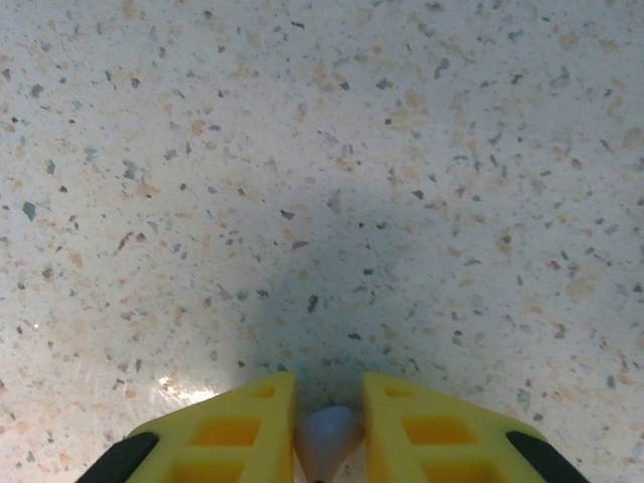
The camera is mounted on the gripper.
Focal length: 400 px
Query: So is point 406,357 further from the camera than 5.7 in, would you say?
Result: no
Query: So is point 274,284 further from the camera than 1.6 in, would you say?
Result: yes
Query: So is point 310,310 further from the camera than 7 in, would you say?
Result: no
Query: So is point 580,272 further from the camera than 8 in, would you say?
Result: no
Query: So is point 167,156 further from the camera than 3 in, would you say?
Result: yes
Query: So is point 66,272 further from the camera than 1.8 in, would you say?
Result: yes
